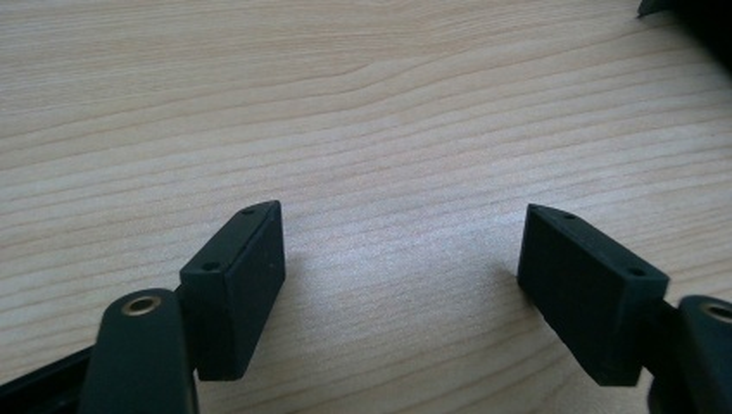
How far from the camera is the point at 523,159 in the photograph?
129mm

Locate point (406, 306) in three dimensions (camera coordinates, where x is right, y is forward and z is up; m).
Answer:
(0.011, 0.104, -0.027)

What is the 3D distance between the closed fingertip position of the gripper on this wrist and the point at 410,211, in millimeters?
9

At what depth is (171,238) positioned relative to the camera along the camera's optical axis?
4.45 inches

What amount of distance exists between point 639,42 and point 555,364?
5.67 inches

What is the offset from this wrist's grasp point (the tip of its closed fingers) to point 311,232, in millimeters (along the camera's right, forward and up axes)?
(-26, 2, 0)

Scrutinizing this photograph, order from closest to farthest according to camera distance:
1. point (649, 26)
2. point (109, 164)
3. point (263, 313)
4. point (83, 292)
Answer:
point (263, 313) → point (83, 292) → point (109, 164) → point (649, 26)

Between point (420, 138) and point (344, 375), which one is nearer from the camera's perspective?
point (344, 375)

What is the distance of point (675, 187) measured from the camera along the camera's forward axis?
0.123m

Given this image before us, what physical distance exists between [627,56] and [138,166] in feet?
0.634

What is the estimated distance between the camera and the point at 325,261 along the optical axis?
0.110m

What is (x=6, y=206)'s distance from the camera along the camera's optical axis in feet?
0.385

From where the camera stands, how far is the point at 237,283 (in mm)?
67

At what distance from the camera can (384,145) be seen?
0.430 ft

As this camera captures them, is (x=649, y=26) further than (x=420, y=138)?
Yes

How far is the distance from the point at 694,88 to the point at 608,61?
0.107 ft

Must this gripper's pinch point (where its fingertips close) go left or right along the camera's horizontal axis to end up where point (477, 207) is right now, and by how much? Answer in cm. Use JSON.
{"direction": "right", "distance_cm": 2.6}

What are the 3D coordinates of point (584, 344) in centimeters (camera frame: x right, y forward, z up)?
(4.1, 7.1, -2.6)

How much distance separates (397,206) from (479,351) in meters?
0.048

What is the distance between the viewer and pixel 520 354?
0.098 metres

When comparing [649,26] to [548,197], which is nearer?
[548,197]

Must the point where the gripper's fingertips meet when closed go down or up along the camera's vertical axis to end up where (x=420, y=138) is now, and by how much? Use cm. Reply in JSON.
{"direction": "up", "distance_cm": 3.2}

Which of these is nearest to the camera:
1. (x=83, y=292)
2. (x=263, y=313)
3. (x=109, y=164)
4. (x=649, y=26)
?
(x=263, y=313)

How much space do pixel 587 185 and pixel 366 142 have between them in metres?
0.075

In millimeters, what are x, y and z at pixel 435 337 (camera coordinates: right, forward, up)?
(19, 100, -35)

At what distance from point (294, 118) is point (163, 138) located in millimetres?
46

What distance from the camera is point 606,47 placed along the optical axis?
15.7 centimetres
